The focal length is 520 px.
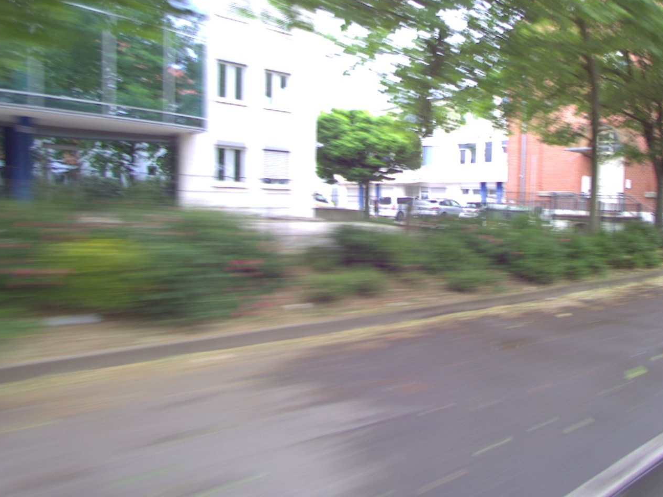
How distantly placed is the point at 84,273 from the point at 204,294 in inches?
43.7

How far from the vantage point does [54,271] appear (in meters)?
4.90

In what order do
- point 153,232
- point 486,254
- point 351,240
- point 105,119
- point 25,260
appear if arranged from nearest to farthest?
point 25,260 → point 153,232 → point 351,240 → point 486,254 → point 105,119

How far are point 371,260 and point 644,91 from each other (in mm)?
10600

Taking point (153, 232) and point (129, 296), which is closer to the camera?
point (129, 296)

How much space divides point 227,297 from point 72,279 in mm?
1561

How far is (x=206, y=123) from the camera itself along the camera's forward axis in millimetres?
19068

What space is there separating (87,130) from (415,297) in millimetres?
17108

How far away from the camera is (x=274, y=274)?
21.7 feet

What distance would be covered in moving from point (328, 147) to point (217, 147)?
5.21 m

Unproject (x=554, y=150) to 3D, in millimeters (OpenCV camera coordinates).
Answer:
(10615, -4458, 23750)

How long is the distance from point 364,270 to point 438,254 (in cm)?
160

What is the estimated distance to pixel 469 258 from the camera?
8.30 metres

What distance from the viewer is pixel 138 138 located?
20760 millimetres

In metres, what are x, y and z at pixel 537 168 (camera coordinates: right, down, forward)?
(10.05, -3.76, 24.48)

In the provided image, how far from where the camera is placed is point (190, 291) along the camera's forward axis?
16.8 feet

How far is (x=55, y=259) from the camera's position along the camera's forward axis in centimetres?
487

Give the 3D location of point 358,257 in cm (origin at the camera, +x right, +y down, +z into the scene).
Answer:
(42, 13, 794)

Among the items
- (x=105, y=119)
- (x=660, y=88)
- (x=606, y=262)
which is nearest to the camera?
(x=606, y=262)

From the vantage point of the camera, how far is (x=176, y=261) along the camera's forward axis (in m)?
5.13

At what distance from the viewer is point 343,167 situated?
84.0ft

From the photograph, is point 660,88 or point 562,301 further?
point 660,88

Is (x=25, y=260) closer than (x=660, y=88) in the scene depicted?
Yes
